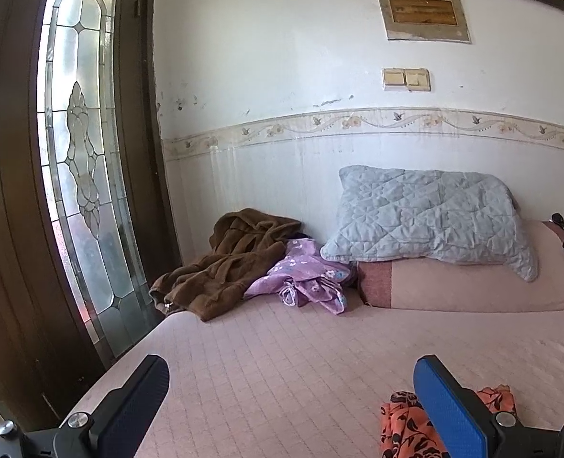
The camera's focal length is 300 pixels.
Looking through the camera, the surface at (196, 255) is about 1.415 m away.
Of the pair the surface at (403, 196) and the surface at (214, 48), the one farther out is the surface at (214, 48).
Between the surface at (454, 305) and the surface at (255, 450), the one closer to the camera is the surface at (255, 450).
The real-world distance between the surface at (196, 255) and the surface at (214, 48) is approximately 0.997 m.
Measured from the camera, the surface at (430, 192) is 0.806 m away.
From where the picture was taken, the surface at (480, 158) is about 0.873 m away.
